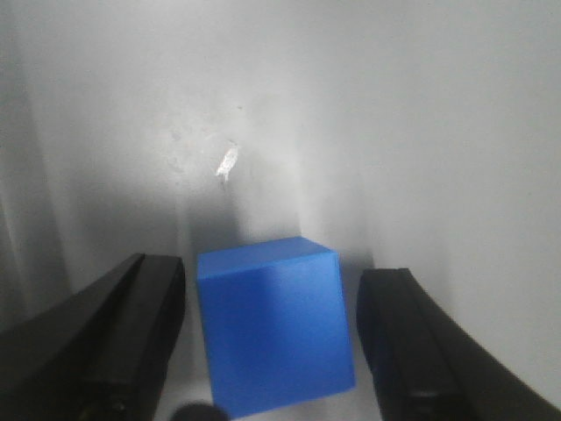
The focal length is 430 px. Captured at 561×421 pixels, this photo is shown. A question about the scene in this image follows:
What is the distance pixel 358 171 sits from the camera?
0.145m

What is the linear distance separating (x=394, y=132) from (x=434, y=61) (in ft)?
0.094

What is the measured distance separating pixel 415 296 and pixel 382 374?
20 millimetres

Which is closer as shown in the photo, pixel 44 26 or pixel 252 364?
pixel 252 364

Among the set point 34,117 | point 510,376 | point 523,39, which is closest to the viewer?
point 510,376

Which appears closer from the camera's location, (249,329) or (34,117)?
(249,329)

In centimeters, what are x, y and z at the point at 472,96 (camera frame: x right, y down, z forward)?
(7.0, -3.3, 15.3)

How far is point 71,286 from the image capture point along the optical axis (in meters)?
0.128

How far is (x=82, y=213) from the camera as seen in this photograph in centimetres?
12.9

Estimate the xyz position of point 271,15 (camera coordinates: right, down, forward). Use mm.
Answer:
(-1, -57, 142)

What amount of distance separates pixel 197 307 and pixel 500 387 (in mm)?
89

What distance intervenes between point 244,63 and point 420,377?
10.3cm

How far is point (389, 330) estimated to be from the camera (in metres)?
0.091

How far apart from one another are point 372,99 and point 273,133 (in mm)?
36

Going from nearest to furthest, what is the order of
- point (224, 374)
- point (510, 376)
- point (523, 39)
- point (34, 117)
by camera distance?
point (510, 376) < point (224, 374) < point (34, 117) < point (523, 39)

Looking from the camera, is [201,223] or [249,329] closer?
[249,329]

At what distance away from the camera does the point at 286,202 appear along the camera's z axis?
14.1 centimetres

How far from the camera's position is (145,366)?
3.21 inches

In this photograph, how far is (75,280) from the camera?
0.420 feet

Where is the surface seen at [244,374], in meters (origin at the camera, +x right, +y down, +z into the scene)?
(-0.007, 0.044, 0.104)

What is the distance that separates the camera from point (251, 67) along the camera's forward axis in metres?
0.140

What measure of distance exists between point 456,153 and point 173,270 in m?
0.104

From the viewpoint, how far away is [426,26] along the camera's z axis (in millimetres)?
151
